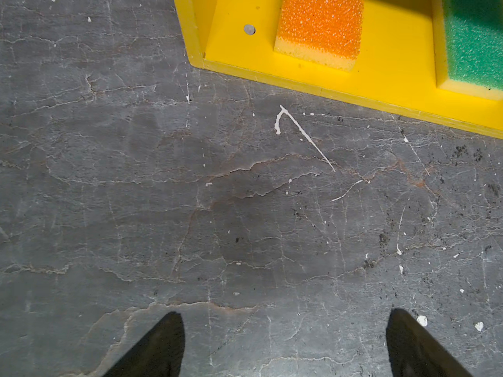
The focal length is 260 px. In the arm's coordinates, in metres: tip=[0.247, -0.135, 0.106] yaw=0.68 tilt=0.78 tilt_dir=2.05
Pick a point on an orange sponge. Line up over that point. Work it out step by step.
Orange sponge: at (319, 29)
Going straight down, the gripper lands at: (257, 300)
Offset right in the picture ≈ 0.042 m
Offset up in the picture ≈ 0.195 m
Picture right, in the arm's axes = (cos(yaw), sin(yaw)) = (cos(0.68), sin(0.68)) = (0.778, 0.629)
Picture up, in the arm's axes = (-sin(yaw), cos(yaw)) = (-0.629, 0.778)
Move = offset right * picture right + offset up * picture up = 0.042 * (0.778, 0.629) + 0.195 * (-0.629, 0.778) = (-0.090, 0.178) m
Goal = tip + move = (0.247, -0.135) + (-0.090, 0.178) = (0.157, 0.043) m
Length of the move = sqrt((-0.090)^2 + 0.178^2) = 0.199 m
Already lined up (within 0.02 m)? 0.199 >= 0.02, so no
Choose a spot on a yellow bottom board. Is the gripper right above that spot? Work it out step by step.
Yellow bottom board: at (390, 82)
Going straight down, the gripper lands at: (257, 300)
Offset right in the picture ≈ 0.112 m
Offset up in the picture ≈ 0.169 m
Picture right, in the arm's axes = (cos(yaw), sin(yaw)) = (cos(0.68), sin(0.68)) = (0.778, 0.629)
Picture up, in the arm's axes = (-sin(yaw), cos(yaw)) = (-0.629, 0.778)
Move = offset right * picture right + offset up * picture up = 0.112 * (0.778, 0.629) + 0.169 * (-0.629, 0.778) = (-0.019, 0.202) m
Goal = tip + move = (0.247, -0.135) + (-0.019, 0.202) = (0.228, 0.067) m
Length of the move = sqrt((-0.019)^2 + 0.202^2) = 0.203 m
Lined up (within 0.02 m)? 0.203 >= 0.02, so no
